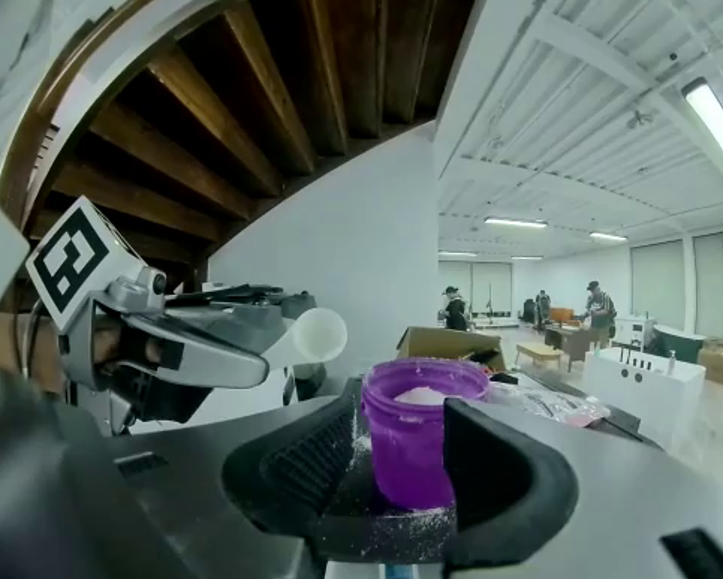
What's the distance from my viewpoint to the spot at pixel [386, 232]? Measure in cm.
Looks like 159.7 cm.
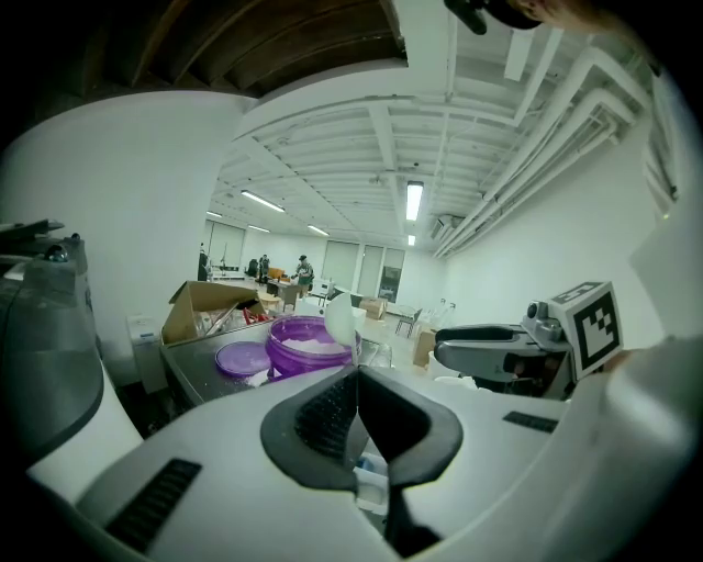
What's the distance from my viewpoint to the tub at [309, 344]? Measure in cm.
Looks like 34.7 cm.
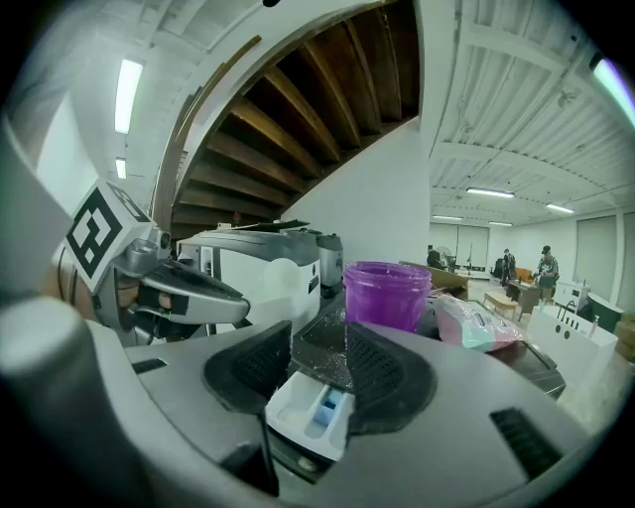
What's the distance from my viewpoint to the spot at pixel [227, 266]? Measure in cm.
Looks like 47.1 cm.
